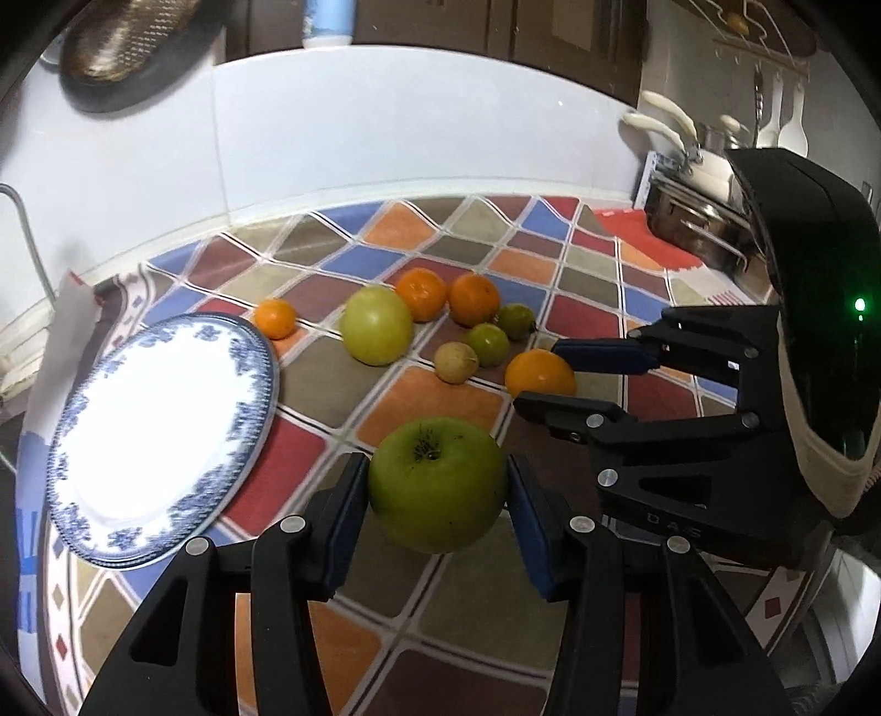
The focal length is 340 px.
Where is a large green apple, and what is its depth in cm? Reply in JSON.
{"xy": [438, 484], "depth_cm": 9.8}
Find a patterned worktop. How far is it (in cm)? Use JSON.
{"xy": [440, 396], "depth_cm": 21.1}
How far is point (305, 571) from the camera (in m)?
0.064
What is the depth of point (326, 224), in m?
0.350
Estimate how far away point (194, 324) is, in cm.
23.5
